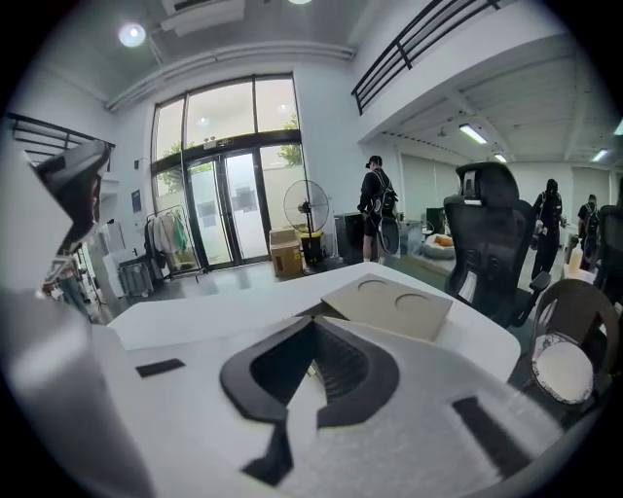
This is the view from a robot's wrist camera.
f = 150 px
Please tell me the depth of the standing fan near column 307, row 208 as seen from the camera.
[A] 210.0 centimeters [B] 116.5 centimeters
A
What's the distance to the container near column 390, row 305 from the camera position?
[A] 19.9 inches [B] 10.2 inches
B
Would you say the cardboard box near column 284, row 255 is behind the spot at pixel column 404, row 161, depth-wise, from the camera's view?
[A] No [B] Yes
A
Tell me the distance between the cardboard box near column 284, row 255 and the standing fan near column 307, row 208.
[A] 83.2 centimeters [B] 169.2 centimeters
A
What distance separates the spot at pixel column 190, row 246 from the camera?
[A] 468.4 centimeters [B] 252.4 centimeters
B
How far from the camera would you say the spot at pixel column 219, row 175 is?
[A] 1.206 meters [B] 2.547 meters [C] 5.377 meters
B
